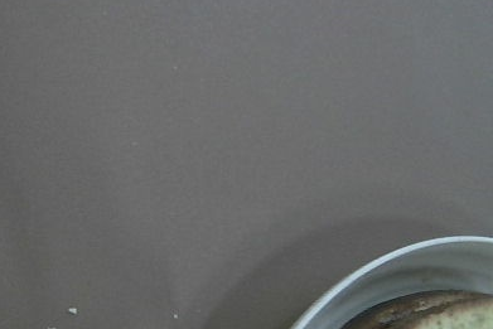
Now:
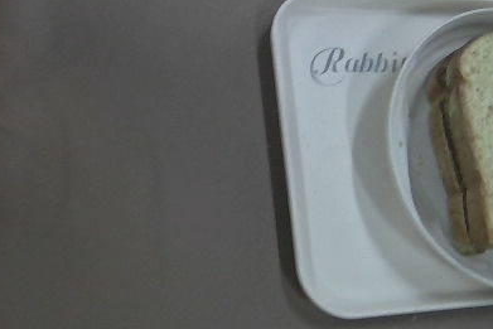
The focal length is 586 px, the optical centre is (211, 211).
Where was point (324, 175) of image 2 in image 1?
out of view
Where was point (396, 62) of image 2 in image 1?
out of view
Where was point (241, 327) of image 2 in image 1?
out of view
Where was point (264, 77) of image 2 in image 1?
out of view
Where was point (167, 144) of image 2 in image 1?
out of view
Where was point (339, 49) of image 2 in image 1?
out of view
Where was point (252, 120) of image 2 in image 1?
out of view
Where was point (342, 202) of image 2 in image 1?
out of view
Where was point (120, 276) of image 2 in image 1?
out of view
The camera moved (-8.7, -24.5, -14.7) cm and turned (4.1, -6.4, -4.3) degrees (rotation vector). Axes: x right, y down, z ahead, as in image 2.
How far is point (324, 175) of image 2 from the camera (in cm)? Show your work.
Same point in image 1: out of view, so can't triangulate
Estimated depth: about 38.8 cm
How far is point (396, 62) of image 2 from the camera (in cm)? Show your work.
Same point in image 1: out of view, so can't triangulate
Estimated depth: about 41.2 cm
